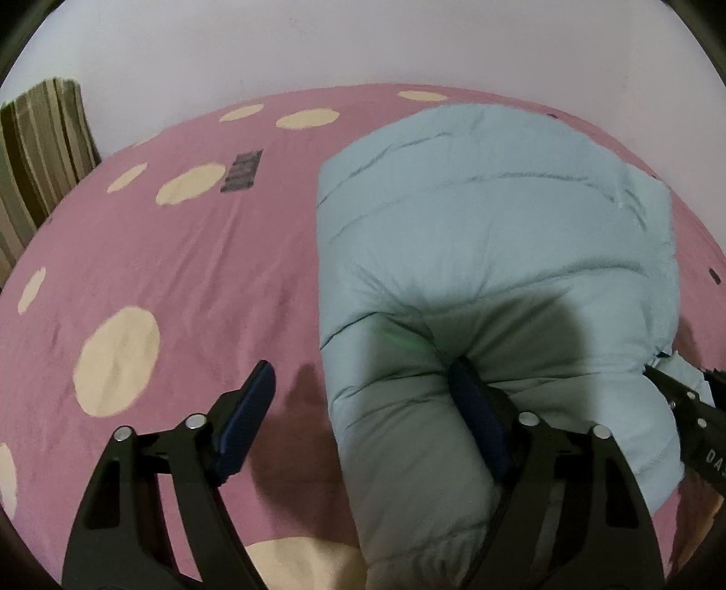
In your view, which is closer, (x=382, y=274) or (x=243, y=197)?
(x=382, y=274)

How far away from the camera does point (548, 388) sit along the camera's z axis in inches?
3.19

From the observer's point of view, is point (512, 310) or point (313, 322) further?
point (313, 322)

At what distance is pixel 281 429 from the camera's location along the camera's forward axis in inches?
4.71

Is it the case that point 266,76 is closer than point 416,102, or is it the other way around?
point 416,102

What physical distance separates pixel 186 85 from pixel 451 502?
3.094 feet

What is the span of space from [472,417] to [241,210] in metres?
0.244

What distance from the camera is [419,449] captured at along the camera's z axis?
0.257 ft

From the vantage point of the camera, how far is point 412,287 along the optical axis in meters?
0.110

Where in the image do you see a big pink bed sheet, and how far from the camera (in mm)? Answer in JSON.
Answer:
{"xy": [190, 272], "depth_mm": 190}

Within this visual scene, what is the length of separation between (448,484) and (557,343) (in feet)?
0.198

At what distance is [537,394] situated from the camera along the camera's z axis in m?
0.084

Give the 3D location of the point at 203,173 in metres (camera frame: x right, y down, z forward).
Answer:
(-0.212, -0.162, 0.302)

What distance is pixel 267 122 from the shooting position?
15.84 inches

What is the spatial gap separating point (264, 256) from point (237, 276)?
0.082 feet

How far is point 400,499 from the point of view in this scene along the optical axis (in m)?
0.069

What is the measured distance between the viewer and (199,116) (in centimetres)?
54.7

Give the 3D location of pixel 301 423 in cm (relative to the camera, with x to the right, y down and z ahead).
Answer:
(-3.0, 6.1, 12.2)
